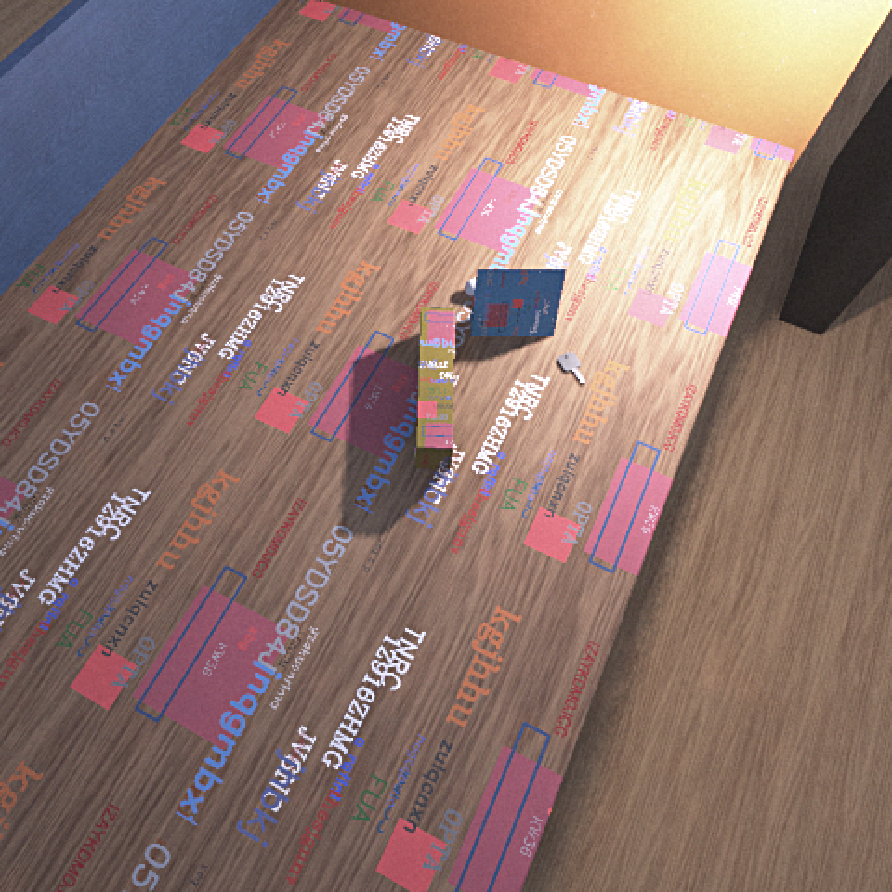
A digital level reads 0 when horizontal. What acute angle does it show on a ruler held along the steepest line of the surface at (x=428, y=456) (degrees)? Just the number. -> 89
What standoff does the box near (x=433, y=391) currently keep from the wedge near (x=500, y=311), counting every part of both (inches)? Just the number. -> 1
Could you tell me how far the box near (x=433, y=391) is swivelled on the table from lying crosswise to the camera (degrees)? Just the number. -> 89
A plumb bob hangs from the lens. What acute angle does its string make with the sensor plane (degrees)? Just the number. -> 63
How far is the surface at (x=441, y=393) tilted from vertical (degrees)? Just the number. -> 90
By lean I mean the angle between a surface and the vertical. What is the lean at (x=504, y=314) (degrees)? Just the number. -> 18
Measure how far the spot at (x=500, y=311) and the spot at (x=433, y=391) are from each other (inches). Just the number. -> 6
